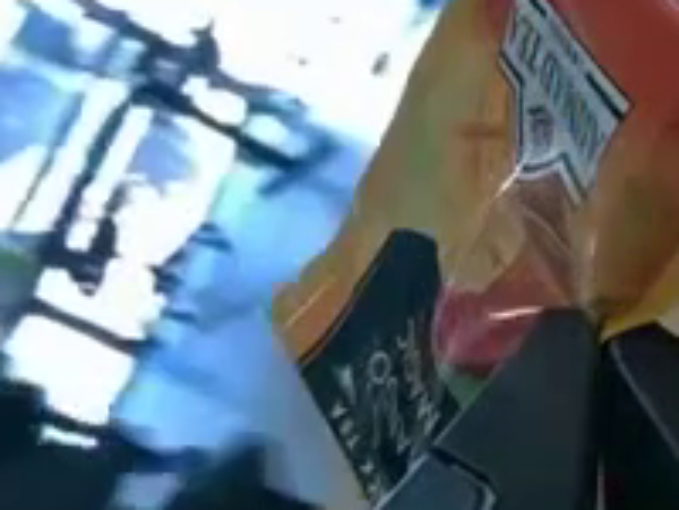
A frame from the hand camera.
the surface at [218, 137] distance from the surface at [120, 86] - 16 in
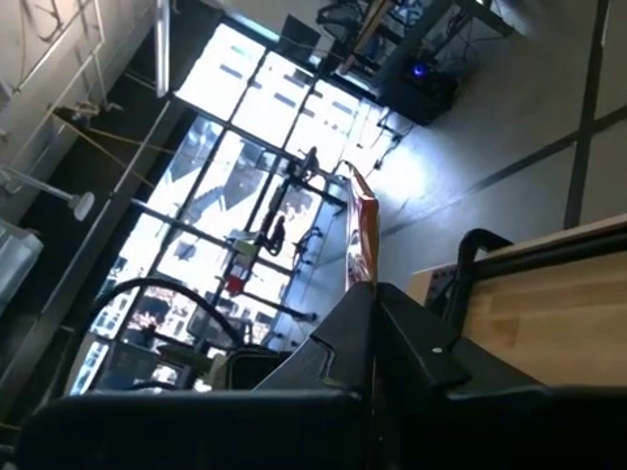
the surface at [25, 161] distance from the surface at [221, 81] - 74 in
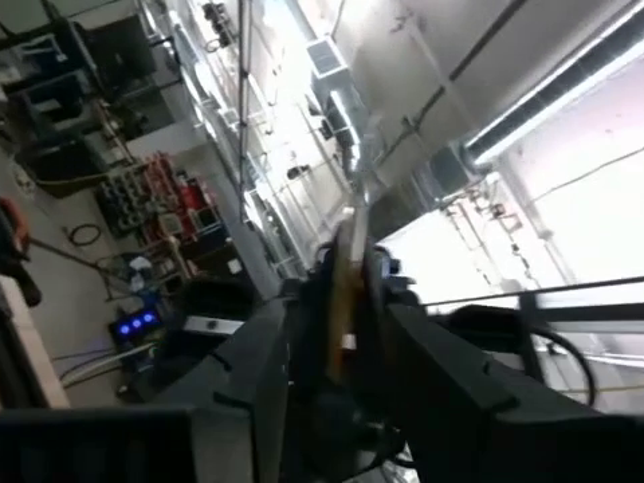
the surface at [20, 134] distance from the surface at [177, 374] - 185 in
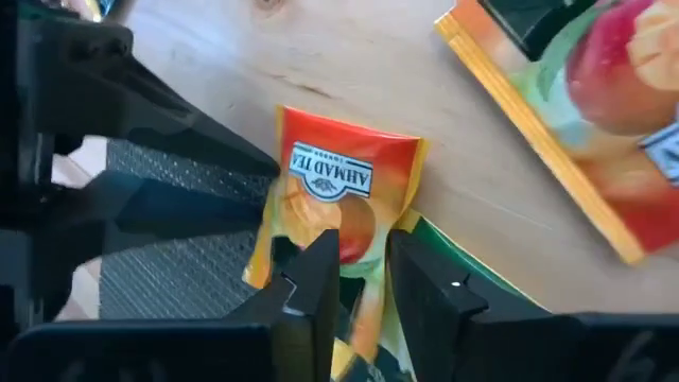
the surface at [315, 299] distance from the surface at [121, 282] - 9 in
